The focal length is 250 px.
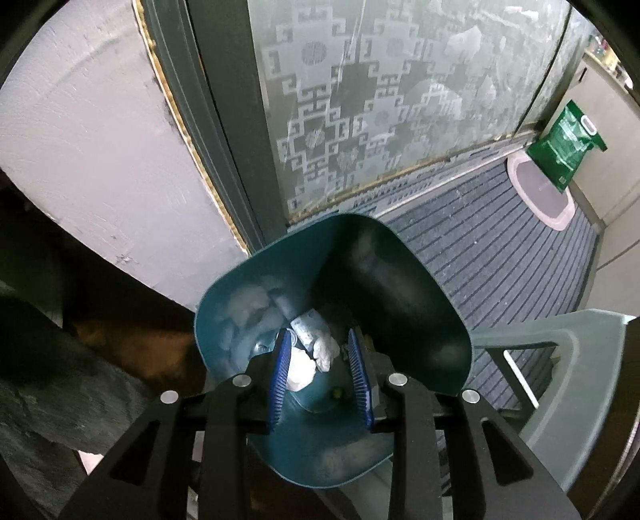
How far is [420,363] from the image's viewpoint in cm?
27.9

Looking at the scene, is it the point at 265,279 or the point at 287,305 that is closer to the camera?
the point at 265,279

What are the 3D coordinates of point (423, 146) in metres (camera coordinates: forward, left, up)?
(0.415, -0.208, 0.246)

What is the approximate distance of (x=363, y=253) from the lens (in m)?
0.292

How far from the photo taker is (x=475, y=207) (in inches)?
23.89

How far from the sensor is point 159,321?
629 mm

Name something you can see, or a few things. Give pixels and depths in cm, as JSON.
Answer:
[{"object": "striped floor mat", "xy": [500, 240], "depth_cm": 56.5}]

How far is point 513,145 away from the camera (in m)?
0.641

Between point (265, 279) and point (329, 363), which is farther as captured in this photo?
point (329, 363)

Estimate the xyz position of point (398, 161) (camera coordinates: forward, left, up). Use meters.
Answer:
(0.422, -0.152, 0.207)

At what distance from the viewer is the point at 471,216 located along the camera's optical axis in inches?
23.35

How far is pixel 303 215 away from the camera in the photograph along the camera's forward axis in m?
0.416

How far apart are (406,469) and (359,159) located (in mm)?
394

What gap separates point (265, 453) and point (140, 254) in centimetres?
23.3

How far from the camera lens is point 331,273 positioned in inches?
14.22

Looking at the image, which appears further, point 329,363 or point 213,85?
point 329,363

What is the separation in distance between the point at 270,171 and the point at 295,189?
0.225 feet

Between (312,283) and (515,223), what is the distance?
27.41 inches
